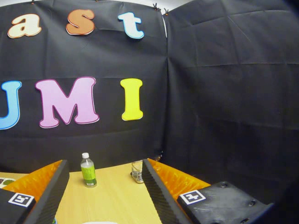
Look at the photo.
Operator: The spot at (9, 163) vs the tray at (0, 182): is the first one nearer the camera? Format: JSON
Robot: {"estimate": false}
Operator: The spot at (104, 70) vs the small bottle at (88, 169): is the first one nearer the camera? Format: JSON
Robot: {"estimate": false}
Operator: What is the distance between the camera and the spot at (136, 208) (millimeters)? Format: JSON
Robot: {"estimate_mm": 486}
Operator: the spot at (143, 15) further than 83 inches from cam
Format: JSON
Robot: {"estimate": false}
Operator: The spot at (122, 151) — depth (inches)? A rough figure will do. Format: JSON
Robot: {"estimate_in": 40}
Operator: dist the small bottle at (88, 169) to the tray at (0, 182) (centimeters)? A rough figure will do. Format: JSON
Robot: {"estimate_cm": 55}
